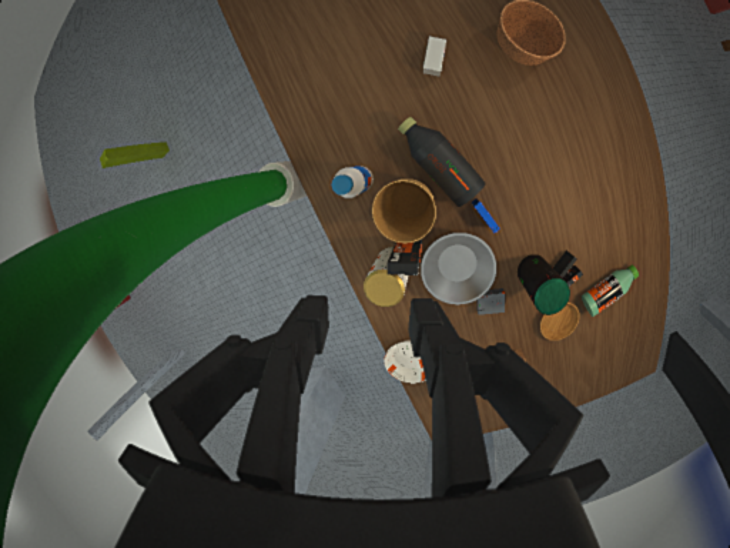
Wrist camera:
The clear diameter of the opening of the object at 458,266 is 129 millimeters.
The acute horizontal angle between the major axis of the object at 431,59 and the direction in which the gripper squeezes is 80 degrees.
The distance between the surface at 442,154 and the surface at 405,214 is 138 millimeters.
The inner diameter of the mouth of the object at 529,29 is 107 millimeters.
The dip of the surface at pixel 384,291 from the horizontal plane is 0 degrees.
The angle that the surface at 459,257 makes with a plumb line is 90 degrees.
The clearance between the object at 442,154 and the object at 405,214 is 16 millimeters.
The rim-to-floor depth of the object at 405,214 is 124 millimeters.
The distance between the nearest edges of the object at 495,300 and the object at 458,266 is 16 millimeters.
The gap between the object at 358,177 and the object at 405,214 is 33 millimeters.
